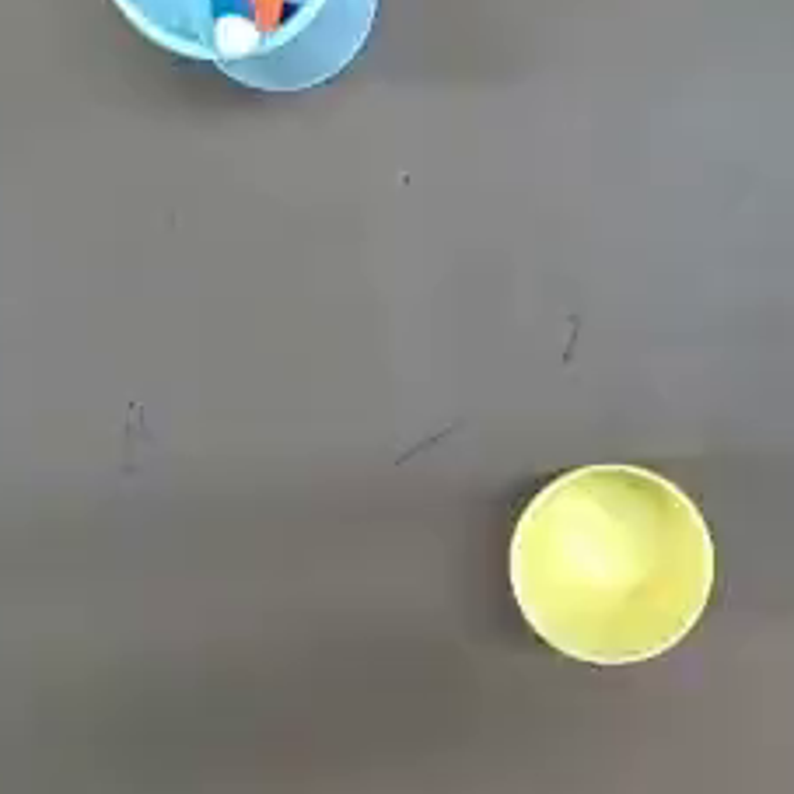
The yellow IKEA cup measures 8.0 cm across.
